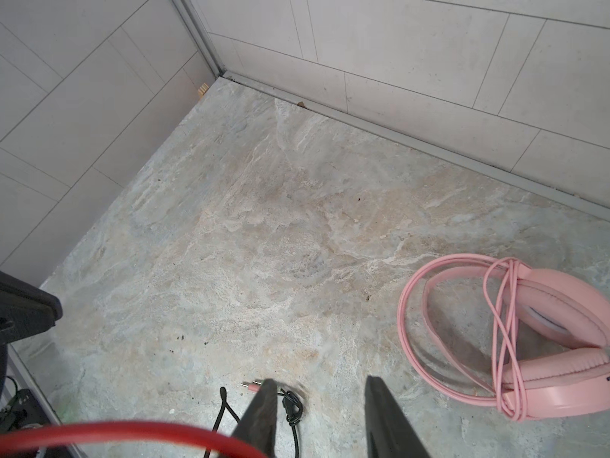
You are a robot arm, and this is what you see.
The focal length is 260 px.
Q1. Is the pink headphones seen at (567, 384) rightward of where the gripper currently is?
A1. yep

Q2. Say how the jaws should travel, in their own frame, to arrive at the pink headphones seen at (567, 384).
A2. right by 23.8 centimetres, down by 13.2 centimetres and forward by 10.0 centimetres

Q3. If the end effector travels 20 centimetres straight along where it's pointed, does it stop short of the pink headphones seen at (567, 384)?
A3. nope

